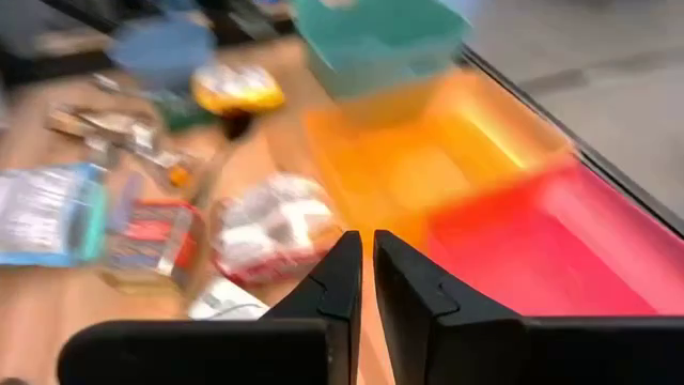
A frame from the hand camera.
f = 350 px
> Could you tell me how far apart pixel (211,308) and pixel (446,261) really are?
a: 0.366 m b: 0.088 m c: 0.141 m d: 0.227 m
d
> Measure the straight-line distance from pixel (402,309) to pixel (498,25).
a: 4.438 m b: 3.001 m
b
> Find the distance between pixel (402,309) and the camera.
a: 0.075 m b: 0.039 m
a
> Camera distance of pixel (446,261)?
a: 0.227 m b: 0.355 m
b
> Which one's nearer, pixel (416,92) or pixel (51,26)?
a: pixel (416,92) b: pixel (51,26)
a
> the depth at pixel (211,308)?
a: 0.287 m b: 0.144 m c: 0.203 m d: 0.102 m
a
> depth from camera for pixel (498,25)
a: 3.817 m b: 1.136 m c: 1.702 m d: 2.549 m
d
